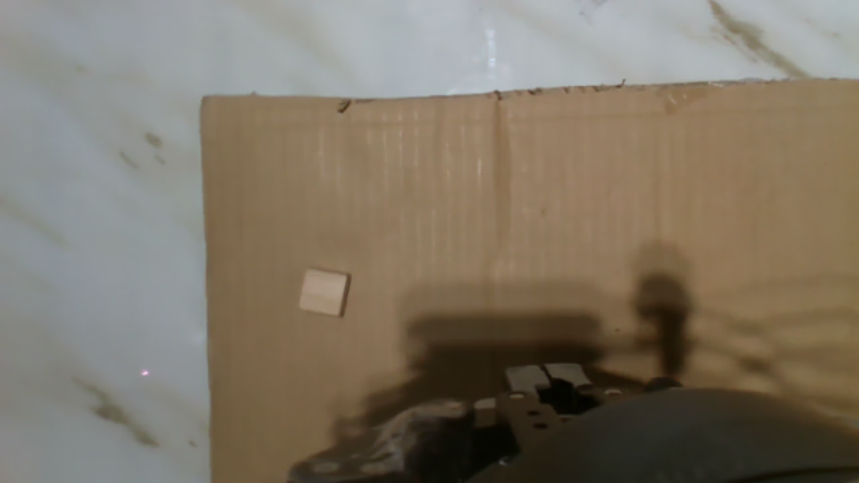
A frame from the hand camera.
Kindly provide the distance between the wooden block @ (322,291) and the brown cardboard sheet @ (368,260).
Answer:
27 millimetres
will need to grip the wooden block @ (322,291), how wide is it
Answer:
22 millimetres
